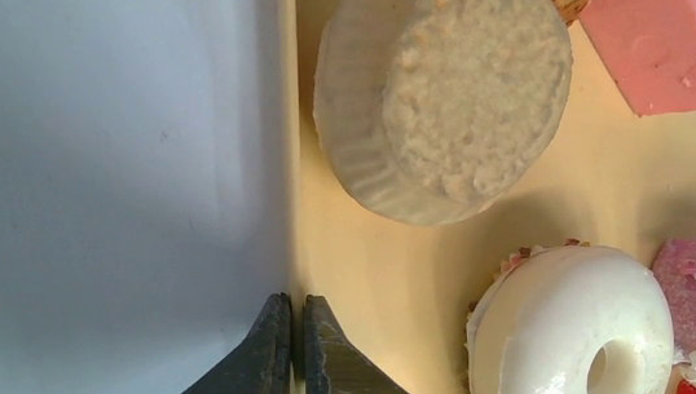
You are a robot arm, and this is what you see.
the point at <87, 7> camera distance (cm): 12.7
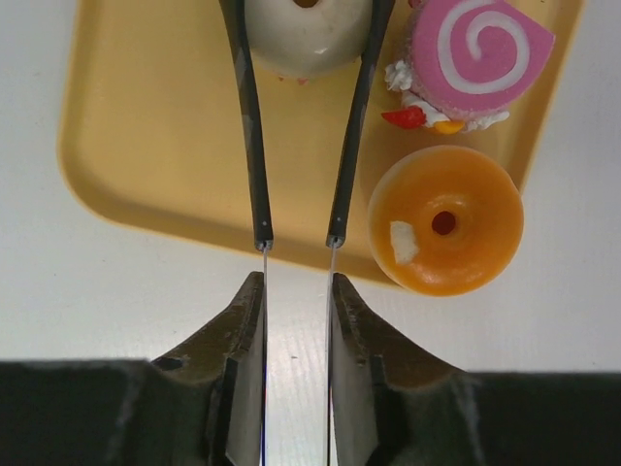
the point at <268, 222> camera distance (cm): 13.7
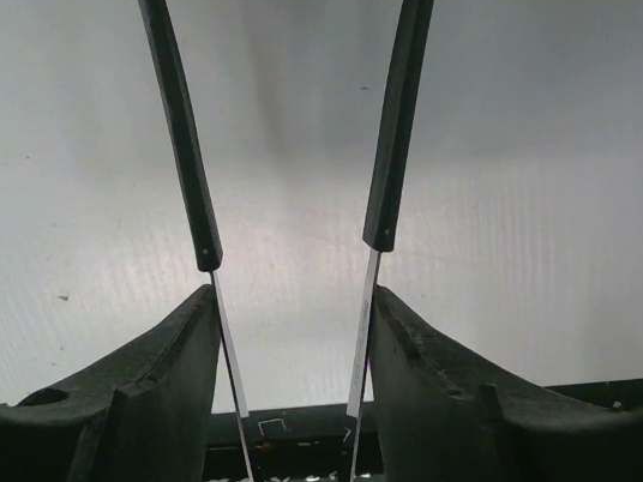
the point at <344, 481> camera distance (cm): 25.4
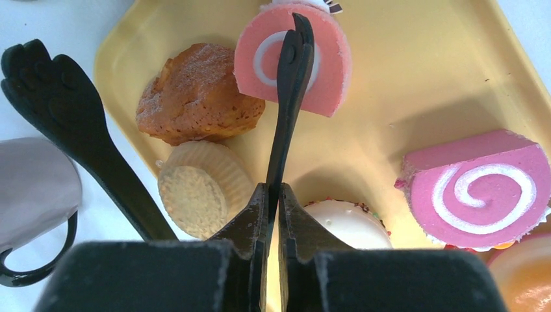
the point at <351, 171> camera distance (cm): 17.8
